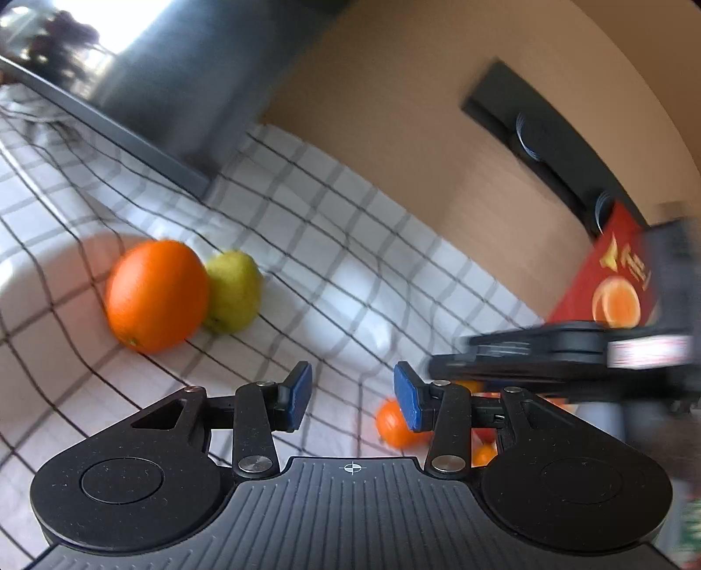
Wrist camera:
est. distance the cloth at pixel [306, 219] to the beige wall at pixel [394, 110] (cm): 16.3
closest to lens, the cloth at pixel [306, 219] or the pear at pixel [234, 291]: pear
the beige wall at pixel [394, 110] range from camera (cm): 32.9
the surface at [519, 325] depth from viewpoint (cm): 39.6
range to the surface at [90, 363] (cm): 14.9
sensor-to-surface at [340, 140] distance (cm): 34.3
